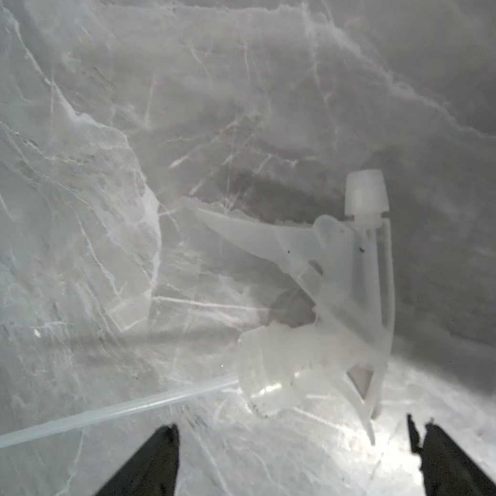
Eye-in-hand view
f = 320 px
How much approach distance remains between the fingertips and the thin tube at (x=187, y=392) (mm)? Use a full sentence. Only counting the approach direction, the thin tube at (x=187, y=392) is forward of the fingertip plane by 52 millimetres.
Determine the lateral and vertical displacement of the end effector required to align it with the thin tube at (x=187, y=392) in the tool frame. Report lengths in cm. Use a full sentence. To line the gripper up with the thin tube at (x=187, y=392) in its own frame, it should move 5.2 centimetres to the left and 3.8 centimetres down.
